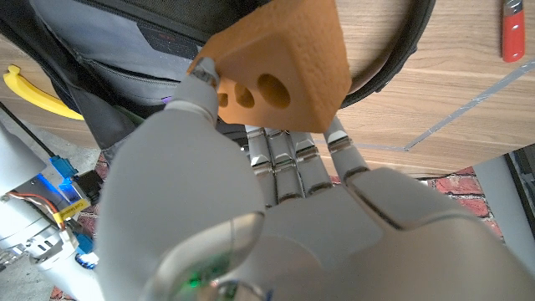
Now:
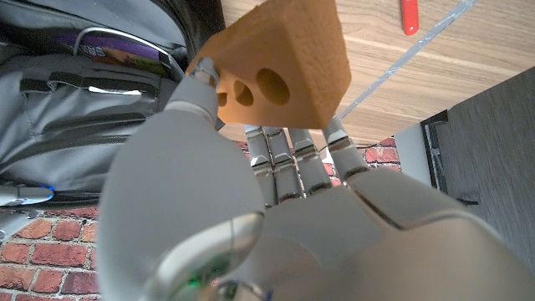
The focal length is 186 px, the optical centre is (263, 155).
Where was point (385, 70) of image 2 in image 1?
[472, 98]
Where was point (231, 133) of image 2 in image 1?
hidden
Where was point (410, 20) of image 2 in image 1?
[514, 47]
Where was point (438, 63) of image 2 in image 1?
out of view
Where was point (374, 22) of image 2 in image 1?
[463, 53]
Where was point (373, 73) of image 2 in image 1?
[455, 102]
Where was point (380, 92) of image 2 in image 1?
[463, 120]
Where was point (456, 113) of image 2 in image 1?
out of view
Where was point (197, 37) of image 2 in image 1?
hidden
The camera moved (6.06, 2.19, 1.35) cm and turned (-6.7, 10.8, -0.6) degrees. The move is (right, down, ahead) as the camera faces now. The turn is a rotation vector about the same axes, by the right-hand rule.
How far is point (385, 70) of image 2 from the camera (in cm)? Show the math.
Same point in image 1: (472, 98)
Lens distortion: small, but non-square pixels can throw off triangulation
Depth by eye ≈ 35.2 cm
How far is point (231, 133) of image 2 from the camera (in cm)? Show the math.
Same point in image 1: hidden, so can't triangulate
Depth by eye ≈ 68.4 cm
